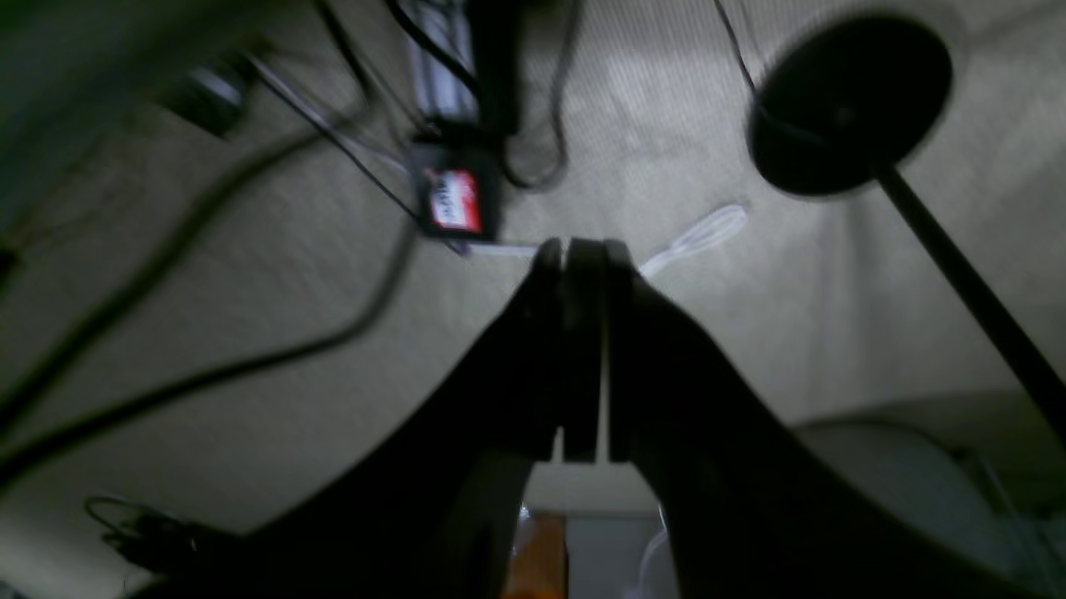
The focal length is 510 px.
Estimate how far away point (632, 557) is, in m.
1.500
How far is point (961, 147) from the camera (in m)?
0.619
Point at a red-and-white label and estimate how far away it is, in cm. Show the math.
Pixel: (453, 182)
Endpoints: (452, 170), (457, 228)
Size in pixels = √((457 - 452)² + (228 - 170)²) = 58 px
True size ≈ 6.9 cm
Depth = focal length × true size / size in pixels = 510 × 6.9 / 58 = 60.7 cm
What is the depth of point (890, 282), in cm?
79.4
